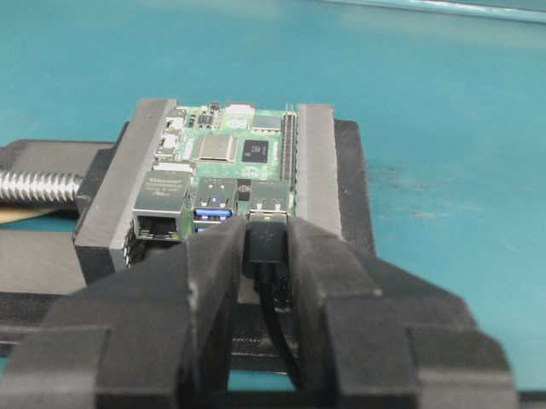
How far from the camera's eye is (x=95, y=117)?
0.35 meters

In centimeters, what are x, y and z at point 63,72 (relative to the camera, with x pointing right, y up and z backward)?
(-14.8, 9.8, -39.6)

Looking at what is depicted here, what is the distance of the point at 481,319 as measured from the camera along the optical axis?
0.725ft

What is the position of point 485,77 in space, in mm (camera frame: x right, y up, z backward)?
(149, 93, -389)

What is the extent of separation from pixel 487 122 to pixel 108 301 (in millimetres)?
310

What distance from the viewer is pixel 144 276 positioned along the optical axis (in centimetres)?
9.4

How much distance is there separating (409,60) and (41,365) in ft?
1.31

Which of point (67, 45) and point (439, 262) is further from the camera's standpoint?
point (67, 45)

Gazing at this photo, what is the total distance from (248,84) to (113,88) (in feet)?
0.30

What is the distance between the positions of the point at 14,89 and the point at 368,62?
0.25 m

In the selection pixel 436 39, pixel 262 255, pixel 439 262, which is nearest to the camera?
pixel 262 255

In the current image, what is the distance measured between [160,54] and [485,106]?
0.24 metres

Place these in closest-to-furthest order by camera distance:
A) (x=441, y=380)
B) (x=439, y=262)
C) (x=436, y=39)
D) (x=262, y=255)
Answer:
(x=441, y=380) → (x=262, y=255) → (x=439, y=262) → (x=436, y=39)

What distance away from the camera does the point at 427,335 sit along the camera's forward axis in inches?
2.94

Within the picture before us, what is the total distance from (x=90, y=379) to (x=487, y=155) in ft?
0.94

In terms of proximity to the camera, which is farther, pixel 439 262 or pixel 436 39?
pixel 436 39

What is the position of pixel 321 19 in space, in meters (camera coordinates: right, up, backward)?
(0.044, 0.169, -0.492)

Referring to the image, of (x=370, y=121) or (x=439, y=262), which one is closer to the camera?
(x=439, y=262)

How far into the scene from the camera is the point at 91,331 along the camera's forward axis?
7.5 centimetres

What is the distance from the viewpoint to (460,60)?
41.5cm

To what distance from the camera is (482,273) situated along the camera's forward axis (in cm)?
24.0

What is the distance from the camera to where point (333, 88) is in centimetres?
38.6

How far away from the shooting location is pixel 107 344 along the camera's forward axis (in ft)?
0.24
